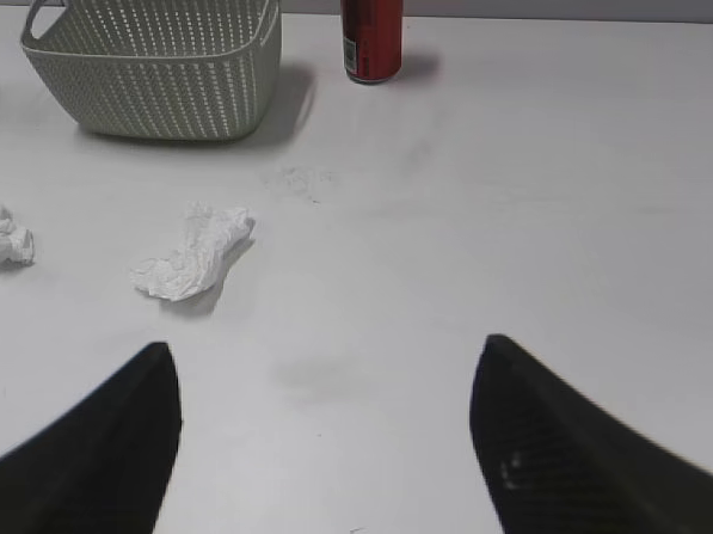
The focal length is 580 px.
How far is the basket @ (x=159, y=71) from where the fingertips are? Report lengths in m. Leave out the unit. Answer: 0.392
